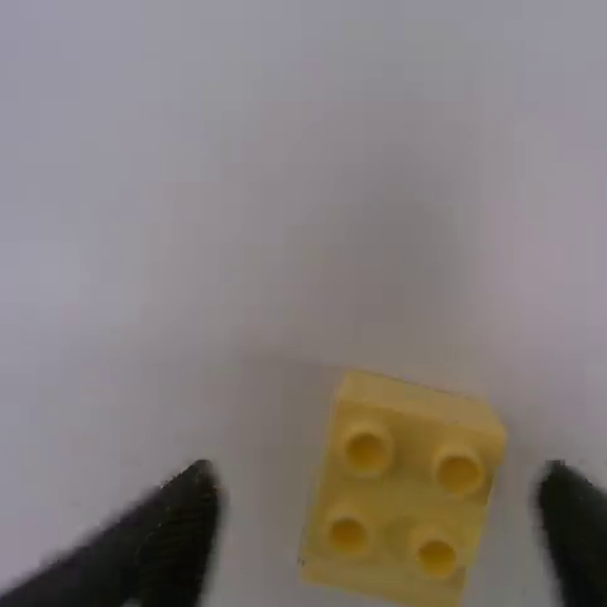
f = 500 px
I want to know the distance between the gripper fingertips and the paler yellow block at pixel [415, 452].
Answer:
Something like 17 millimetres.
